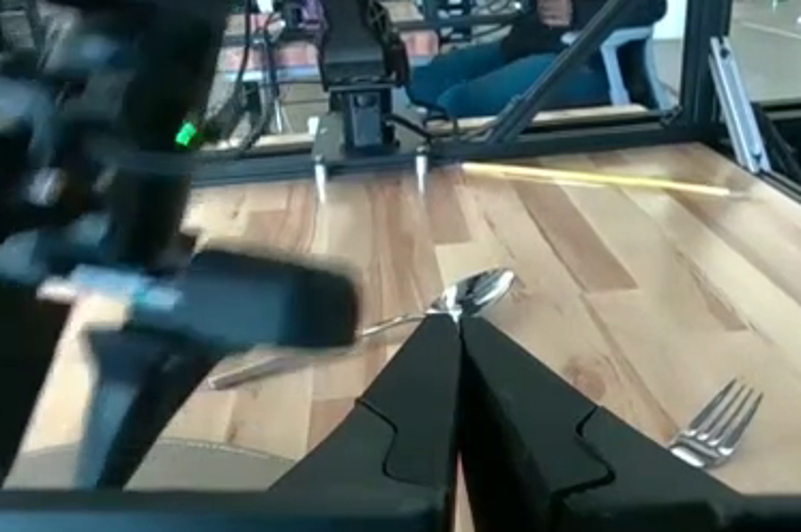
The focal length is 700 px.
If I drag the fork at x=705, y=442 straight toward the spoon at x=471, y=294, which way does it move in the image, left or right?
Left
If I put my fingers on the left side of the fork at x=705, y=442, from the camera's view, are they between the fork at x=705, y=442 and the spoon at x=471, y=294?
Yes
